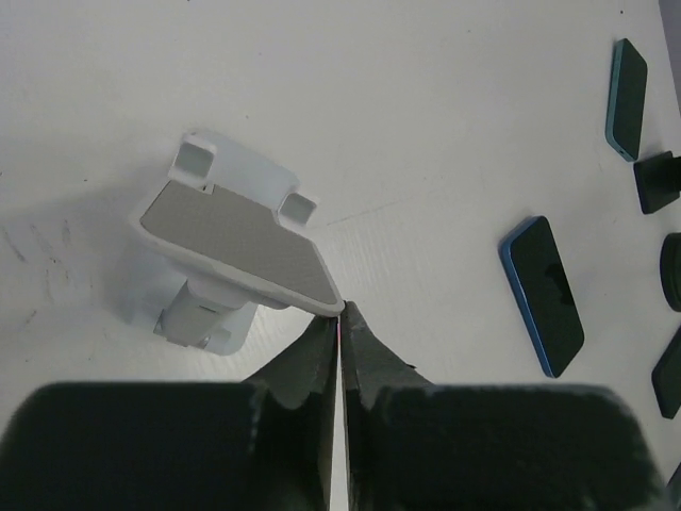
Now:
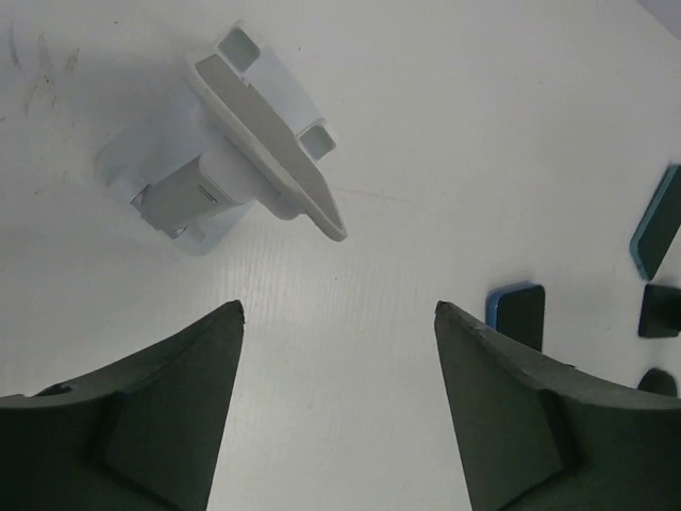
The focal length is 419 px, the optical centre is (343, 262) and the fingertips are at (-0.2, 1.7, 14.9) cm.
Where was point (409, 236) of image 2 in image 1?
[410, 232]
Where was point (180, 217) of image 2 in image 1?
[200, 330]
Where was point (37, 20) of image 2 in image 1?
[23, 216]
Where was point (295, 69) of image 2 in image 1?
[250, 143]
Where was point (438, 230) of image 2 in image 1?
[433, 213]
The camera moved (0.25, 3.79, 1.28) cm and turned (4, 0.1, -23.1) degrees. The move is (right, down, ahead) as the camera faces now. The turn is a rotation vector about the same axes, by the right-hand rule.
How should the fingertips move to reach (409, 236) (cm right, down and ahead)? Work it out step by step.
Match in image 1: (410, 232)
Lens distortion: small
With the camera's turn undone = (410, 232) rotated by (-4, -0.1, 23.1) degrees = (410, 289)
Parallax in y = 289 - 236 = 53 px
Pixels from centre = 289 - 262 = 27 px
Depth = (focal length · move down - pixels from centre · move ahead) / parallax = (419 · 3.79 - 27 · 1.28) / 53 = (1588.01 - 34.56) / 53 = 1553.45 / 53 = 29.3 cm
Right of the camera = (x - centre x) · depth / focal length = (409 - 343) · 29.3 / 419 = 4.6 cm
Down from the camera = (y - centre y) · depth / focal length = (236 - 262) · 29.3 / 419 = -1.8 cm
From the fingertips = (right, down, depth) - fingertips = (4.6, -1.8, 29.3) - (-0.2, 1.7, 14.9) = (4.8, -3.5, 14.4) cm
Would closing now pinch that exact spot? no
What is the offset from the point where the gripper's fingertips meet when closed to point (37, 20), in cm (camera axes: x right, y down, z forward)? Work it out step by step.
Match in image 1: (23, 216)
Lens distortion: small
With the camera's turn undone = (23, 216) rotated by (-4, -0.1, 23.1) degrees = (64, 125)
Parallax in y = 125 - 20 = 105 px
Pixels from centre = 125 - 262 = -137 px
Depth = (focal length · move down - pixels from centre · move ahead) / parallax = (419 · 3.79 - (-137) · 1.28) / 105 = (1588.01 - (-175.36)) / 105 = 1763.37 / 105 = 16.8 cm
Right of the camera ≈ -12.4 cm
Down from the camera ≈ -9.8 cm
From the fingertips = (right, down, depth) - fingertips = (-12.4, -9.8, 16.8) - (-0.2, 1.7, 14.9) = (-12.2, -11.5, 1.9) cm
Would closing now pinch that exact spot? no
